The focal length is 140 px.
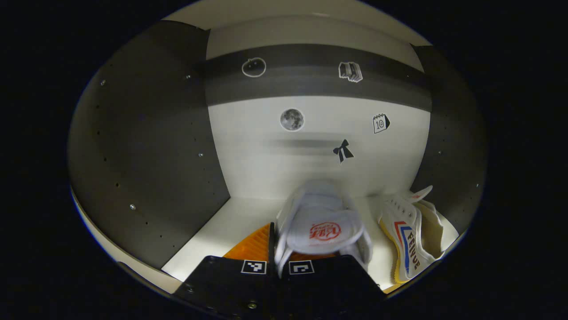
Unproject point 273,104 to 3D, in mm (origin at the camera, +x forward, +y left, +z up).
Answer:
(218, 17, 108)

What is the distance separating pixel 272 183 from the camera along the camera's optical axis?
0.295 metres

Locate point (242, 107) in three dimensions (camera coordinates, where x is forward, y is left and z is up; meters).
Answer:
(0.223, 0.072, 0.108)

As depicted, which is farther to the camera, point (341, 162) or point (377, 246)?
point (341, 162)

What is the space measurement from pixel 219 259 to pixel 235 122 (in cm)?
23.5

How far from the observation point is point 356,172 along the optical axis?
266 millimetres

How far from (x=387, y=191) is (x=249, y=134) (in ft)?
1.186

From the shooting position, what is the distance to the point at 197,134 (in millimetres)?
214

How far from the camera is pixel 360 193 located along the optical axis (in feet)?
0.961

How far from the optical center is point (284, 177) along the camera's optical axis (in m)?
0.285

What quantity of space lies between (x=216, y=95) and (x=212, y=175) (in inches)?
7.05

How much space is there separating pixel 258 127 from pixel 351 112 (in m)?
0.166

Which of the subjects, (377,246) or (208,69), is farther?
(208,69)

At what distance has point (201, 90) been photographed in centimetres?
20.0

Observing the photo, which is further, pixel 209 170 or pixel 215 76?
pixel 209 170

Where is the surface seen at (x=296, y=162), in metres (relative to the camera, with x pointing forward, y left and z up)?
(0.267, -0.024, -0.001)

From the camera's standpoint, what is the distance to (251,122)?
0.771 ft

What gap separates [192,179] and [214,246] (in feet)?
0.438

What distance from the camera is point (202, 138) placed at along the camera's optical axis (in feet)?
0.747

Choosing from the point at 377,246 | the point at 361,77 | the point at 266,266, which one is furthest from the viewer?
the point at 361,77

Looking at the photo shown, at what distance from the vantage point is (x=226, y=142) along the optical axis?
259mm

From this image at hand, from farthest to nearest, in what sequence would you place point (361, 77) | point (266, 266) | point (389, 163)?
1. point (389, 163)
2. point (361, 77)
3. point (266, 266)

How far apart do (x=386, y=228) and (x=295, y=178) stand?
0.205m
